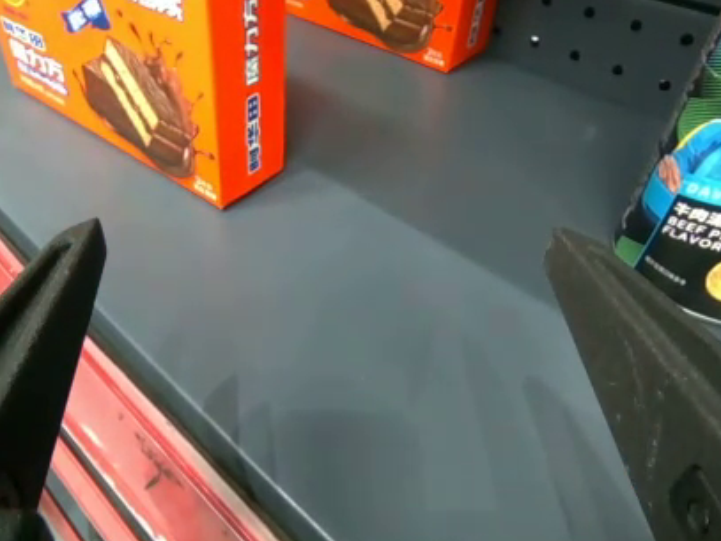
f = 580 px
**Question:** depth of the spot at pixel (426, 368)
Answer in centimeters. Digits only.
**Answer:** 22.4

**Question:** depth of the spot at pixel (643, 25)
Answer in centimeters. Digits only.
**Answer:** 33.9

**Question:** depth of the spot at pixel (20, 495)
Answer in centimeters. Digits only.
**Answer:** 7.7

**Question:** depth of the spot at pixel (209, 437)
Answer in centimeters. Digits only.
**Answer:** 19.1

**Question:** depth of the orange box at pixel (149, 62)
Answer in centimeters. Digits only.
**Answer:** 24.3

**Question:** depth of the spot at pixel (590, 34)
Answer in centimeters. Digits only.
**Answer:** 35.6

